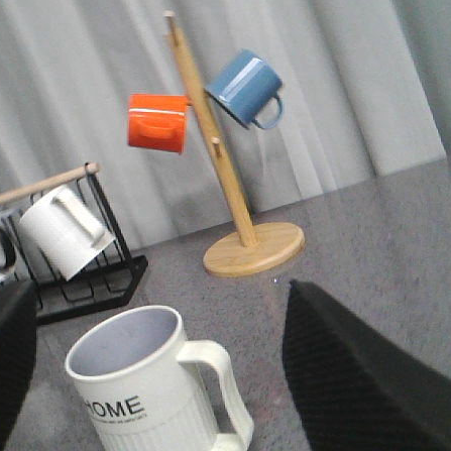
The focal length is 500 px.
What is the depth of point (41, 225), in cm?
60.3
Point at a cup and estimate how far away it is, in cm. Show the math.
Location: (132, 367)
Opposite edges: (89, 415), (231, 364)
Size in the image = √((231 − 89)² + (415 − 364)²) = 151 px
True size ≈ 9.4 cm
Depth = focal length × true size ÷ size in the image = 500 × 9.4 ÷ 151 = 31.1 cm
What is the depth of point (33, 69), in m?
0.803
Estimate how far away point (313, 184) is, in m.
0.755
